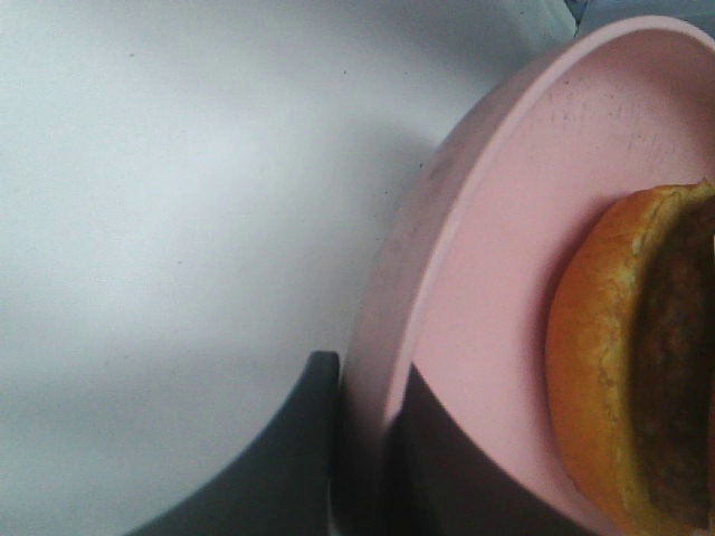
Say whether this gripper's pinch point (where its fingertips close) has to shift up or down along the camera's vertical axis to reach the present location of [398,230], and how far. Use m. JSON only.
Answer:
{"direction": "up", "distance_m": 0.035}

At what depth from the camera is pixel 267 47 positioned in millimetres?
202

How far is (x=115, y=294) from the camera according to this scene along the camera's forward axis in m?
0.175

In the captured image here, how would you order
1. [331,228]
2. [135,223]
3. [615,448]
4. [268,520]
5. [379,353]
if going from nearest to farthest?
[268,520] → [379,353] → [615,448] → [135,223] → [331,228]

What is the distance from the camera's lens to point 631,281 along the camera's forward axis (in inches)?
5.58

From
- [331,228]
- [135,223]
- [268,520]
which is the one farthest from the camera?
[331,228]

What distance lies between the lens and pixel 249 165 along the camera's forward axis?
201 mm

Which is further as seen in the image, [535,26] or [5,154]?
[535,26]

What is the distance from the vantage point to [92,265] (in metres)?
0.170

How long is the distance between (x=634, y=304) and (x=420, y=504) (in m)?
0.090

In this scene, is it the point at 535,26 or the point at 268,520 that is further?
the point at 535,26

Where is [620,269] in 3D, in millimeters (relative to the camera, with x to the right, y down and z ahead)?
(67, 6, 144)

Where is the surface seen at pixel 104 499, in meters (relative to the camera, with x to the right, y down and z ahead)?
(-0.078, 0.078, 0.175)

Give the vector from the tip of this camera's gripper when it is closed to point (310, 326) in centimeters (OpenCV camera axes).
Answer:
(-1.9, 0.0, 10.2)

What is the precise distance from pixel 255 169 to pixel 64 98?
6.4 centimetres

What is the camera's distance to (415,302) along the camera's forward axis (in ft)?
0.306

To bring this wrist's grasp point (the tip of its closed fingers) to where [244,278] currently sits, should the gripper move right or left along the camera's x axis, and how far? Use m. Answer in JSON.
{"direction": "left", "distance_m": 0.041}

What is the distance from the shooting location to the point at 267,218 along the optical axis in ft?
0.679

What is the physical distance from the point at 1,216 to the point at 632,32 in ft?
0.546

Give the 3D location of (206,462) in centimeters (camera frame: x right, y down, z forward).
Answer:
(-5.3, 7.6, 19.8)

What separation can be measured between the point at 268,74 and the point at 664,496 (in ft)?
0.572

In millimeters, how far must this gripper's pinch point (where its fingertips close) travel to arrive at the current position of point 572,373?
60

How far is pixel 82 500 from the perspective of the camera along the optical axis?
17.0cm

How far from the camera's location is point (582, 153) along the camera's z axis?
0.154 meters

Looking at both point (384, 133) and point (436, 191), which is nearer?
point (436, 191)

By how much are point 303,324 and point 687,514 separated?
0.449 ft

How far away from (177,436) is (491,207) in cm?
13.0
